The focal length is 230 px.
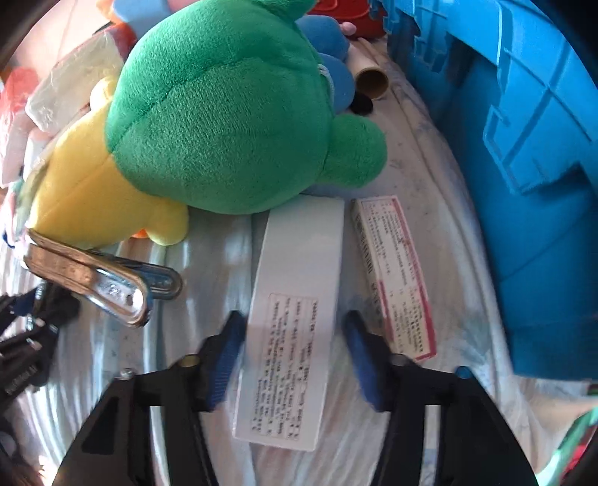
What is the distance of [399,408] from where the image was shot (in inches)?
1.86

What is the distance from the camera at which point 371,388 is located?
6.7cm
